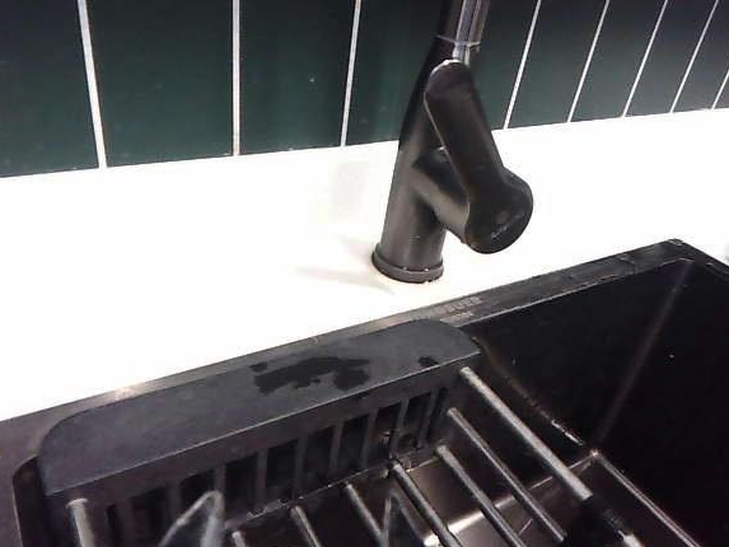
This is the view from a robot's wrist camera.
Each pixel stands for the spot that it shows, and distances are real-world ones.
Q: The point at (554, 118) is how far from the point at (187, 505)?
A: 416 millimetres
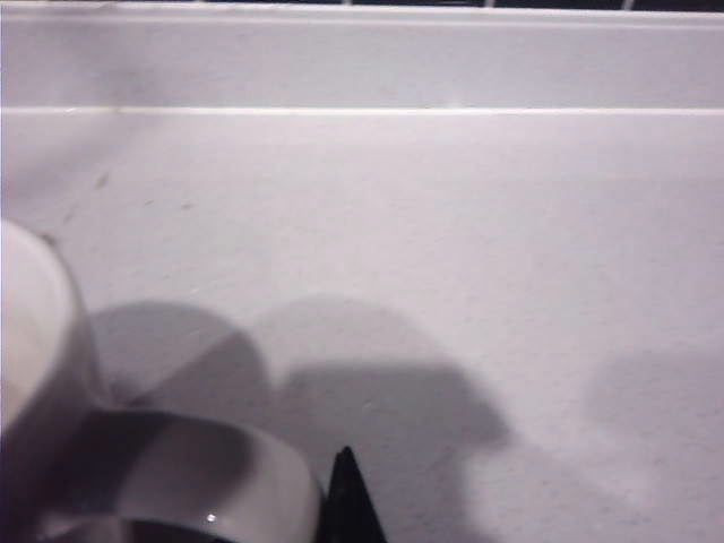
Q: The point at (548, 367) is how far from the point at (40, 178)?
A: 252 millimetres
